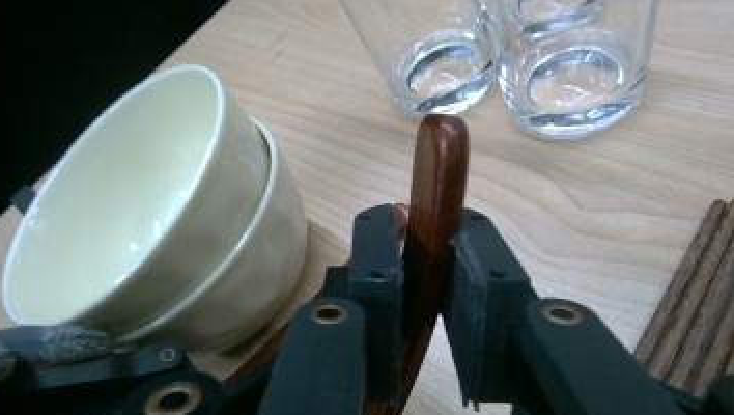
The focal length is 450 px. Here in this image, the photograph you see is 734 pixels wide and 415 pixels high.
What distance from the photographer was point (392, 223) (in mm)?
95

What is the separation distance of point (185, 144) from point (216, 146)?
3.22 inches

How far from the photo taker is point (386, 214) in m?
0.10

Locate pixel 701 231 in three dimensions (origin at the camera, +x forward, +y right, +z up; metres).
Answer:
(0.158, 0.121, -0.009)

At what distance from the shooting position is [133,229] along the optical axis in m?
0.23

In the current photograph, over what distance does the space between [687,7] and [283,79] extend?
0.26m

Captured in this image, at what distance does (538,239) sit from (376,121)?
13.0 cm

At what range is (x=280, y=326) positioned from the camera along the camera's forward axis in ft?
0.71

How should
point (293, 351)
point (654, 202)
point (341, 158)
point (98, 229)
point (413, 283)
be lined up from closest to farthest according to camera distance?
point (293, 351), point (413, 283), point (654, 202), point (98, 229), point (341, 158)

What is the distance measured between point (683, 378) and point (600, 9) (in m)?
0.13

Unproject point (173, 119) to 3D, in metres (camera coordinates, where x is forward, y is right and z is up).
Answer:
(0.220, -0.093, 0.043)

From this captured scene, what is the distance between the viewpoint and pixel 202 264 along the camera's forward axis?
6.12 inches

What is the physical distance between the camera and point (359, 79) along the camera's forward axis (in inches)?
12.21

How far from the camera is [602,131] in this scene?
8.04 inches

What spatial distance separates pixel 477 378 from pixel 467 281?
0.02 metres

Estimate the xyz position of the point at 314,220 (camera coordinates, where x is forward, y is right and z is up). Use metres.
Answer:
(0.249, -0.029, -0.007)

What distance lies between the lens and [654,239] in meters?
0.17

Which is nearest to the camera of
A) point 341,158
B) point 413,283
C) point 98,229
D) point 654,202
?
point 413,283

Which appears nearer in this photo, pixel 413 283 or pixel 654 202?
pixel 413 283

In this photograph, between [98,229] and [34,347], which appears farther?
[98,229]

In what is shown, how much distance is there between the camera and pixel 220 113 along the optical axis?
161 mm

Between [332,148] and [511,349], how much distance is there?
0.22 meters

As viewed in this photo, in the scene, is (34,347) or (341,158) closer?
(34,347)
